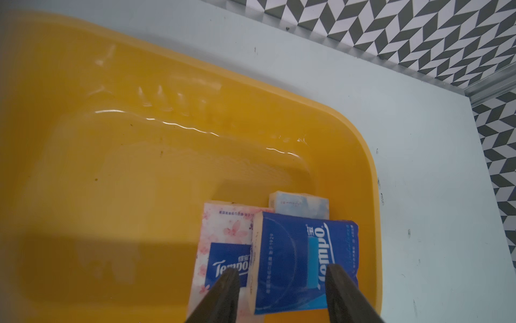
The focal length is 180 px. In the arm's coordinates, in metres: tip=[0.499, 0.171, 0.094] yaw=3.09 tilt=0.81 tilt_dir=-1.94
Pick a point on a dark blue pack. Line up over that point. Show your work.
Dark blue pack: at (288, 245)
Where the gripper would land: (262, 262)
Offset right in the picture ≈ 0.018 m
Offset up in the picture ≈ 0.010 m
Picture right, in the arm's axes = (cos(yaw), sin(yaw)) = (cos(3.09), sin(3.09)) = (-0.999, 0.052)
Picture up, in the arm's axes = (-sin(yaw), cos(yaw)) = (-0.052, -0.999)
Move = offset right × picture right + offset up × picture up = 0.018 × (-0.999, 0.052) + 0.010 × (-0.052, -0.999) = (-0.019, -0.009) m
Goal = tip + move = (0.499, 0.171) + (-0.019, -0.009) = (0.480, 0.162) m
Length of the move = √((-0.019)² + (-0.009)²) = 0.021 m
Lined up to begin with (within 0.02 m)? 0.021 ≥ 0.02, so no
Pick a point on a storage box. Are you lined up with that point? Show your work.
Storage box: at (112, 172)
Where the gripper would land: (262, 262)
Offset right in the picture ≈ -0.109 m
Offset up in the picture ≈ 0.057 m
Picture right, in the arm's axes = (cos(yaw), sin(yaw)) = (cos(3.09), sin(3.09)) = (-0.999, 0.052)
Picture up, in the arm's axes = (-sin(yaw), cos(yaw)) = (-0.052, -0.999)
Move = offset right × picture right + offset up × picture up = -0.109 × (-0.999, 0.052) + 0.057 × (-0.052, -0.999) = (0.106, -0.063) m
Goal = tip + move = (0.499, 0.171) + (0.106, -0.063) = (0.605, 0.108) m
Length of the move = √(0.106² + (-0.063)²) = 0.123 m
Lined up (within 0.02 m)? 0.123 ≥ 0.02, so no
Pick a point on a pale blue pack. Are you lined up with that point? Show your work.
Pale blue pack: at (300, 205)
Where the gripper would land: (262, 262)
Offset right in the picture ≈ 0.041 m
Offset up in the picture ≈ 0.037 m
Picture right, in the arm's axes = (cos(yaw), sin(yaw)) = (cos(3.09), sin(3.09)) = (-0.999, 0.052)
Picture up, in the arm's axes = (-sin(yaw), cos(yaw)) = (-0.052, -0.999)
Move = offset right × picture right + offset up × picture up = 0.041 × (-0.999, 0.052) + 0.037 × (-0.052, -0.999) = (-0.043, -0.035) m
Goal = tip + move = (0.499, 0.171) + (-0.043, -0.035) = (0.456, 0.136) m
Length of the move = √((-0.043)² + (-0.035)²) = 0.055 m
Lined up (within 0.02 m)? 0.055 ≥ 0.02, so no
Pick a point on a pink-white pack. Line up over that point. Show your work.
Pink-white pack: at (223, 237)
Where the gripper would land: (262, 262)
Offset right in the picture ≈ -0.023 m
Offset up in the picture ≈ 0.014 m
Picture right, in the arm's axes = (cos(yaw), sin(yaw)) = (cos(3.09), sin(3.09)) = (-0.999, 0.052)
Picture up, in the arm's axes = (-sin(yaw), cos(yaw)) = (-0.052, -0.999)
Move = offset right × picture right + offset up × picture up = -0.023 × (-0.999, 0.052) + 0.014 × (-0.052, -0.999) = (0.022, -0.015) m
Goal = tip + move = (0.499, 0.171) + (0.022, -0.015) = (0.521, 0.156) m
Length of the move = √(0.022² + (-0.015)²) = 0.027 m
Lined up to begin with (within 0.02 m)? 0.027 ≥ 0.02, so no
